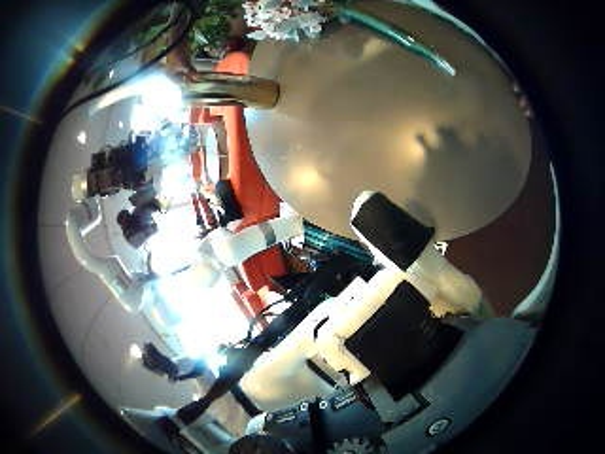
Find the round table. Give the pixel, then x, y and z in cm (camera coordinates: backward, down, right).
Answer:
(407, 142), at (-18.7, -14.2, 19.3)

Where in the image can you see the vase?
(242, 87)

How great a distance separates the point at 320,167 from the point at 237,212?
92.4cm

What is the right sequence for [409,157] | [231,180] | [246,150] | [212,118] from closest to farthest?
1. [409,157]
2. [246,150]
3. [231,180]
4. [212,118]

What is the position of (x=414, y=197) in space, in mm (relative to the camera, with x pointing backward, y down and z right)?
(-210, -47, 214)

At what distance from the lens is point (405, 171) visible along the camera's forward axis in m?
0.208

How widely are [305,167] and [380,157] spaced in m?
0.199

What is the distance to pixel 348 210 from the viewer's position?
32.4cm

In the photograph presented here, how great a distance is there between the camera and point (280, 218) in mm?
544

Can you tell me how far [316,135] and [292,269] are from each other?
197.2cm

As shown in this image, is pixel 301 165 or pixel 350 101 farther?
pixel 301 165

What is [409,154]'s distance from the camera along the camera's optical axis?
0.193m

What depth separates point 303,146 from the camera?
0.354 m

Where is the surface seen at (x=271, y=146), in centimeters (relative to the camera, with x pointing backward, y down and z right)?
(-44.4, -26.2, -9.0)

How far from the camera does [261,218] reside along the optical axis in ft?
4.801

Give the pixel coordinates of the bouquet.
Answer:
[284, 19]

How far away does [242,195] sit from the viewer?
1.105 meters

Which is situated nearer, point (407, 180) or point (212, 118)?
point (407, 180)

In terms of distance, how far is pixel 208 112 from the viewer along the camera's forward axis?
1879mm

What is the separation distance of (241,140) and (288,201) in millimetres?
754
